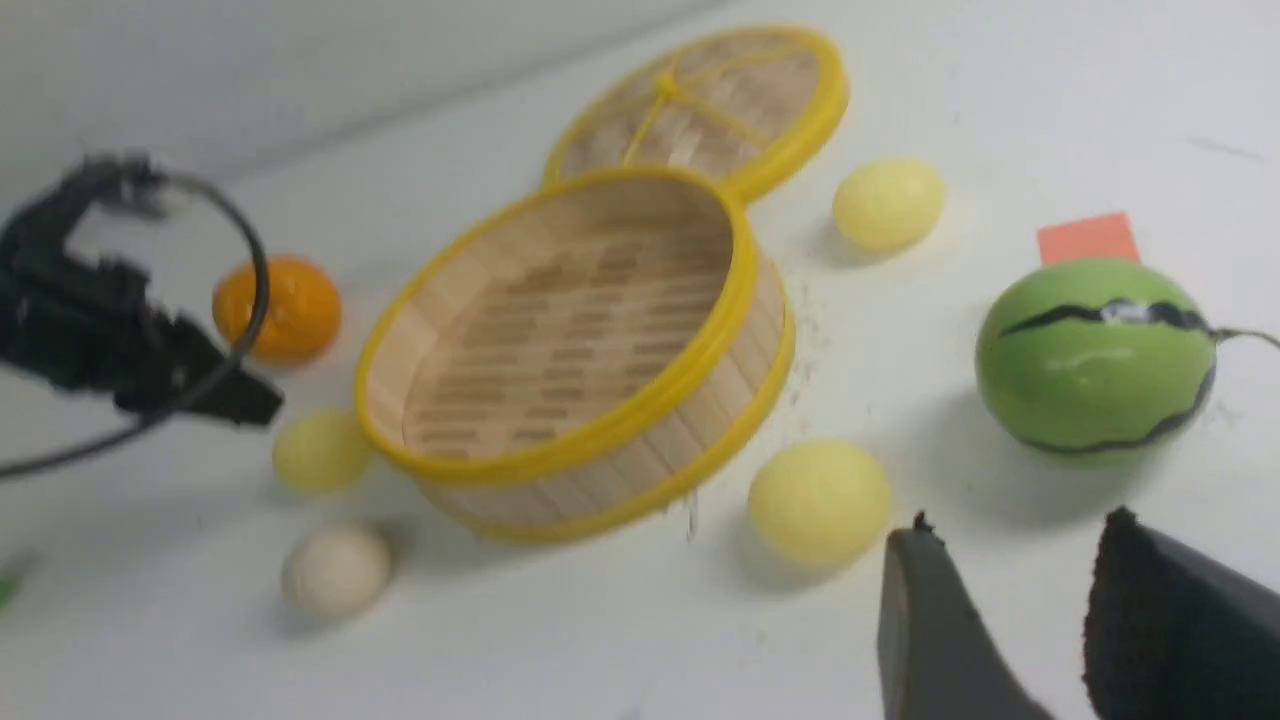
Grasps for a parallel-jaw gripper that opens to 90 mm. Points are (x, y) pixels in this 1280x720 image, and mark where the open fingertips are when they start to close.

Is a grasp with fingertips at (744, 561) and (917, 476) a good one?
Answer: Yes

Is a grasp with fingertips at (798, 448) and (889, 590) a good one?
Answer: Yes

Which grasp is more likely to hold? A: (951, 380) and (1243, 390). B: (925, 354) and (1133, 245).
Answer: A

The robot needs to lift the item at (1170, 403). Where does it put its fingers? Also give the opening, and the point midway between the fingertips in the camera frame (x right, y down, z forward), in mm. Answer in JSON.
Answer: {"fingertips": [[970, 355], [1233, 371]], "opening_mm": 83, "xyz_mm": [149, -5, 314]}

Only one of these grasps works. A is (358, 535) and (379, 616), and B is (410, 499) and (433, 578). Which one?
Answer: A

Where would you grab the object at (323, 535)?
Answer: [[319, 641], [382, 526]]

